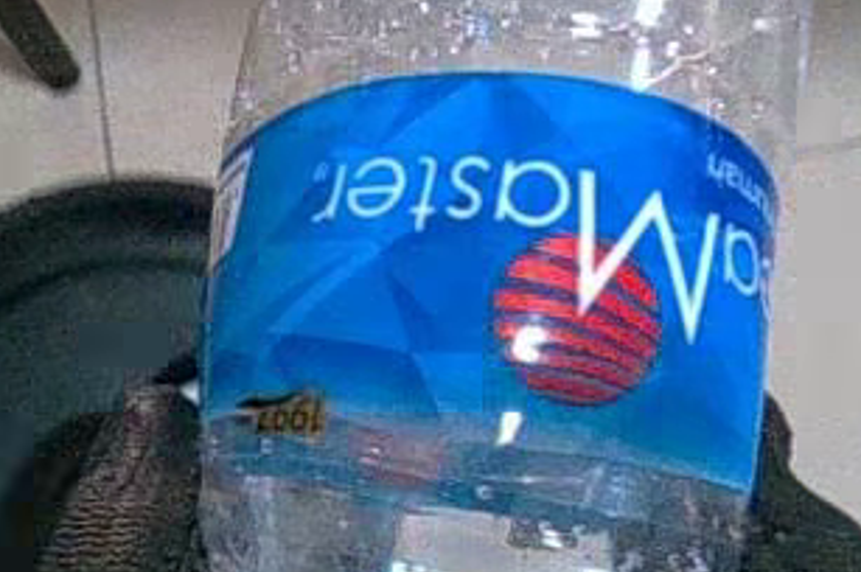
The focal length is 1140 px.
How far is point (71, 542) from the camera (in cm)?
6.8
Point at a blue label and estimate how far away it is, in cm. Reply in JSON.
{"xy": [520, 262], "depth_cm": 6.9}
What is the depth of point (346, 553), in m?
0.071
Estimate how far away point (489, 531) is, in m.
0.070
